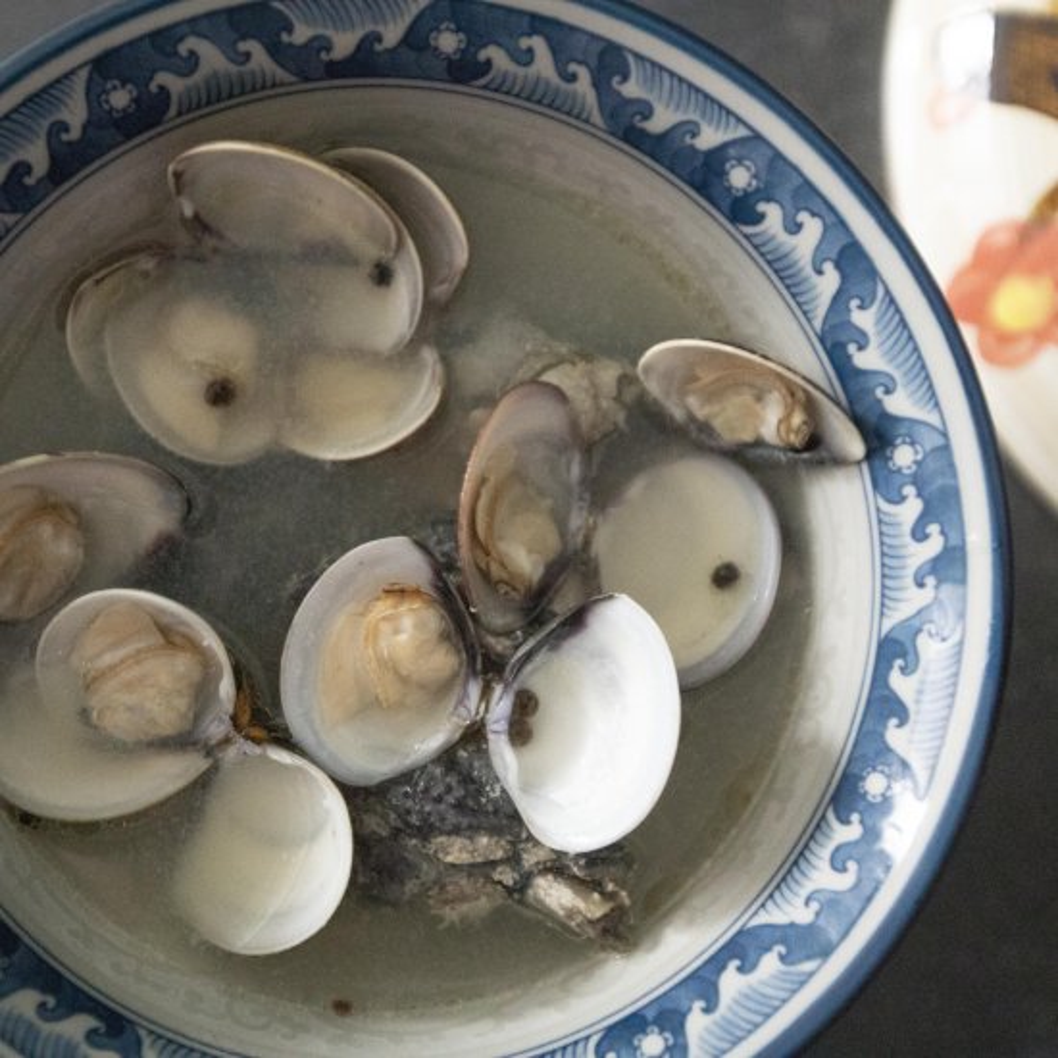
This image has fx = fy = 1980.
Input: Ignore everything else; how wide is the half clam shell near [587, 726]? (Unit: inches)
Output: 1.8 inches
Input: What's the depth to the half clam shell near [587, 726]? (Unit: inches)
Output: Roughly 13.9 inches from the viewpoint.
